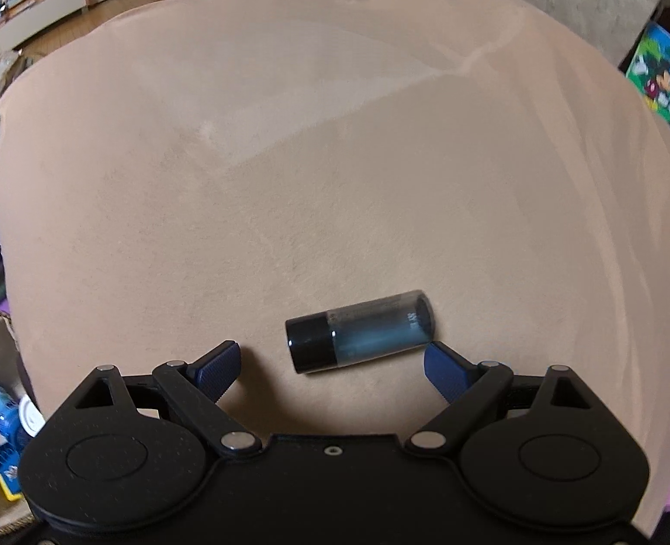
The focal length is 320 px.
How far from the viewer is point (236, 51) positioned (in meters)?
0.29

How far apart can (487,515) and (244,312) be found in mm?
149

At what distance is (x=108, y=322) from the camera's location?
0.521 feet

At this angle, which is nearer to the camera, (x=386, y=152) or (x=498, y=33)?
(x=386, y=152)

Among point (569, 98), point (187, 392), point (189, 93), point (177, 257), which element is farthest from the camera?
point (569, 98)

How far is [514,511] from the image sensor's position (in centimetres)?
3.7

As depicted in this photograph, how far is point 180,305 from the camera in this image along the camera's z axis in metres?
0.17

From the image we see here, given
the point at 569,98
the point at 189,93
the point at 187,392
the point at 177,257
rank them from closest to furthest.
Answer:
the point at 187,392 → the point at 177,257 → the point at 189,93 → the point at 569,98

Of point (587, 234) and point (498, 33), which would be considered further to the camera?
point (498, 33)

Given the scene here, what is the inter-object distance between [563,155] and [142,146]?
39.5 centimetres

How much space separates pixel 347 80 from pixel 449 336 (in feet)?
0.79

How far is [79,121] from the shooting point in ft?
0.74

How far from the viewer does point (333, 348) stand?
0.14 m

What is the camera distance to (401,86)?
26.9cm

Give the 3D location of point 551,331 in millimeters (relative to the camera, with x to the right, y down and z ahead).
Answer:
(145, 40, 180)

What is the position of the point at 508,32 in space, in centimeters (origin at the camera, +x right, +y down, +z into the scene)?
(25.0, -34.5, 31.8)

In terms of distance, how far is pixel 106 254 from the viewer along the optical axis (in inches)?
6.84

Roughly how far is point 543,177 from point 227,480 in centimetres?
30.8

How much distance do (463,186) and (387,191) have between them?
0.201 feet

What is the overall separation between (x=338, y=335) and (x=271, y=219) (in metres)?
0.09

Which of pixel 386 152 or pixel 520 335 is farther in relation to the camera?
pixel 386 152

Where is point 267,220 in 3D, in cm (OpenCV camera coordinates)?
(-4.1, -3.1, 18.9)

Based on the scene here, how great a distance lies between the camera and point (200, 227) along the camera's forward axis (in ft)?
0.60
